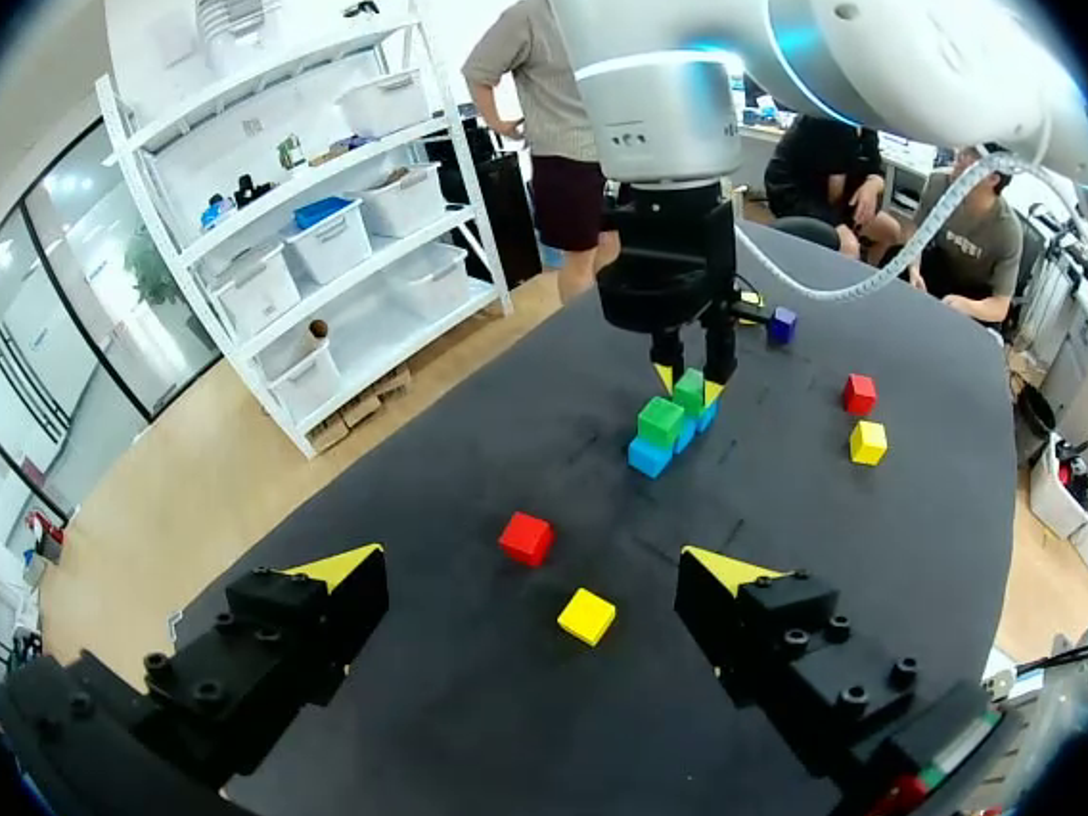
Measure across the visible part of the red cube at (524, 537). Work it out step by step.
True span ≈ 3.8 cm
Edge pixels: (504, 529), (548, 548)
Span in pixels = √((548 − 504)² + (548 − 529)²) = 48 px
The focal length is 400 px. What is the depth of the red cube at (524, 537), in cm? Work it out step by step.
Distance = focal length × true span ÷ span in pixels = 400 × 3.8 ÷ 48 = 31.7 cm
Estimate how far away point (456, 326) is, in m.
1.918
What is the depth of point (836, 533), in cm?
26.4
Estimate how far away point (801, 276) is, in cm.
51.7
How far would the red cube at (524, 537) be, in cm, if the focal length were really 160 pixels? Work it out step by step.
Distance = focal length × true span ÷ span in pixels = 160 × 3.8 ÷ 48 = 12.7 cm
